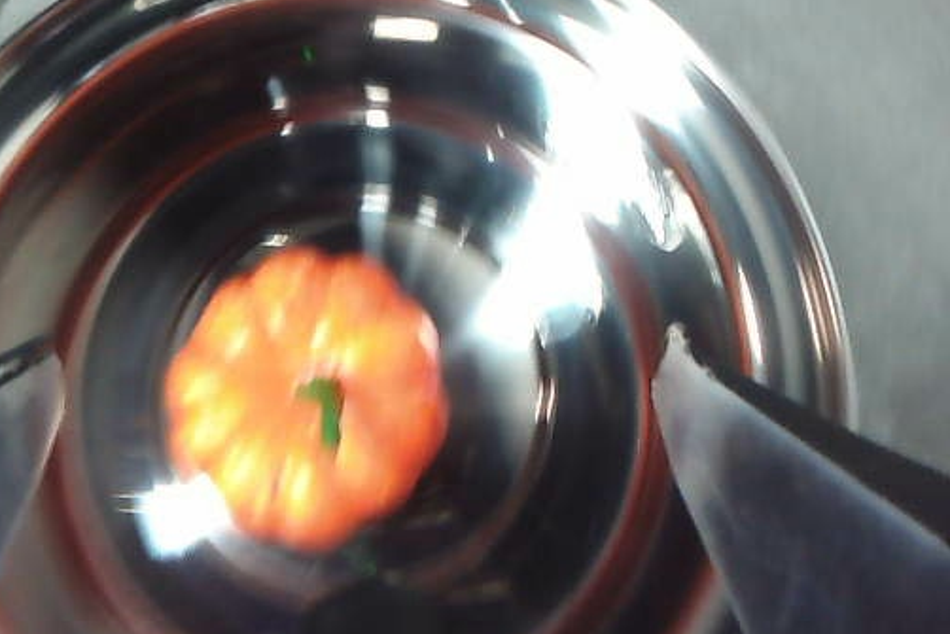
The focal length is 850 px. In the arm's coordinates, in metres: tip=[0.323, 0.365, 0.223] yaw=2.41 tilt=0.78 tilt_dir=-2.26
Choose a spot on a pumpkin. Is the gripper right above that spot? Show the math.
Pumpkin: pixel (305, 394)
Going straight down, the gripper lands at: (372, 439)
Gap right in the picture ≈ -0.017 m
Gap up in the picture ≈ 0.010 m
Picture right, in the arm's axes = (cos(yaw), sin(yaw)) = (cos(2.41), sin(2.41)) = (-0.744, 0.668)
Picture up, in the arm's axes = (-sin(yaw), cos(yaw)) = (-0.668, -0.744)
Move = gap right × picture right + gap up × picture up = -0.017 × (-0.744, 0.668) + 0.010 × (-0.668, -0.744) = (0.006, -0.019) m
New position = tip + move = (0.323, 0.365) + (0.006, -0.019) = (0.329, 0.346) m
Length of the move = √(0.006² + (-0.019)²) = 0.01992 m
Lined up (within 0.02 m)? 0.01992 < 0.02, so yes
